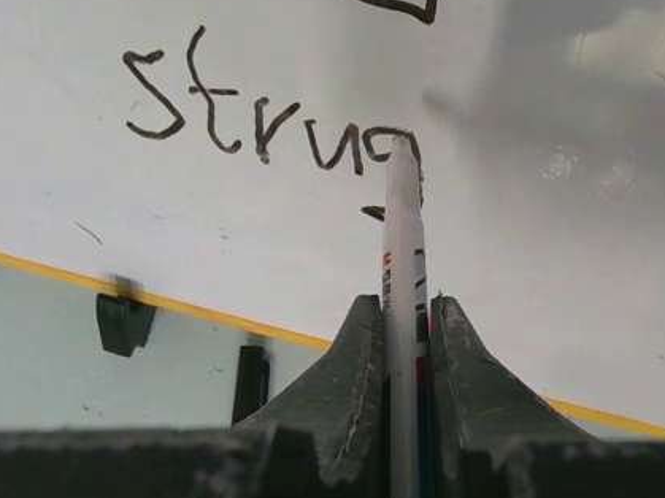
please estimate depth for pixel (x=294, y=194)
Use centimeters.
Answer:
Relative to the camera, pixel (x=294, y=194) sits at a depth of 23.7 cm.
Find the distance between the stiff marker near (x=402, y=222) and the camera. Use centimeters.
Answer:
The range from the camera to the stiff marker near (x=402, y=222) is 15.0 cm.
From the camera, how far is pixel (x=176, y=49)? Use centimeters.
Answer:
Relative to the camera, pixel (x=176, y=49) sits at a depth of 21.5 cm.
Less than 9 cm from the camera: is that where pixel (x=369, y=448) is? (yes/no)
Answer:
Yes
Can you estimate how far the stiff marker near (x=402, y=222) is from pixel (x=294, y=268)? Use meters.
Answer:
Pixel (x=294, y=268) and the stiff marker near (x=402, y=222) are 0.116 m apart.
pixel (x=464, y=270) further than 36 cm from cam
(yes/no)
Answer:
No
